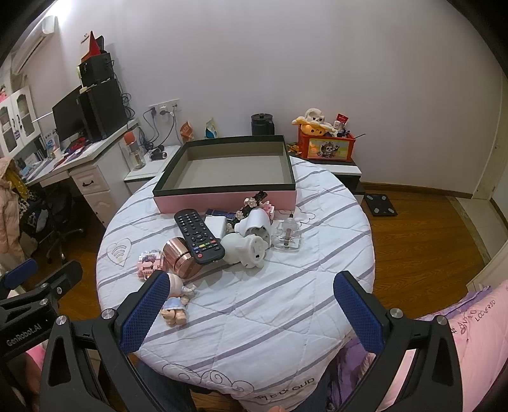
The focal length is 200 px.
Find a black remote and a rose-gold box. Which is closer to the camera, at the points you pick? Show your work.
Black remote: pixel (207, 249), depth ≈ 27.0 cm
Rose-gold box: pixel (210, 173), depth ≈ 47.4 cm
Depths: 27.0 < 47.4
Answer: black remote
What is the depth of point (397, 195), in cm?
141.5
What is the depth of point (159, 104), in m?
1.06
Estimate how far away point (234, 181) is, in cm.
44.3
